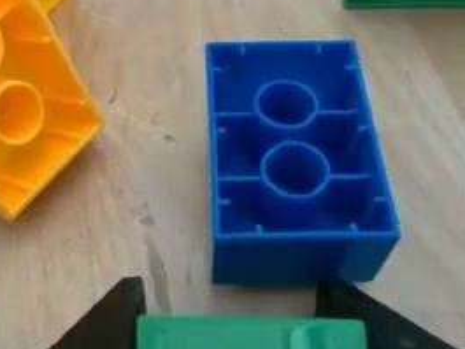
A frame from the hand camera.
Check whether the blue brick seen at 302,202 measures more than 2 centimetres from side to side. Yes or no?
Yes.
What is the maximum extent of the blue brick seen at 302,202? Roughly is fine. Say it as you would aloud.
Five centimetres.
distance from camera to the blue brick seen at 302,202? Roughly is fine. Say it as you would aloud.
Ten centimetres.
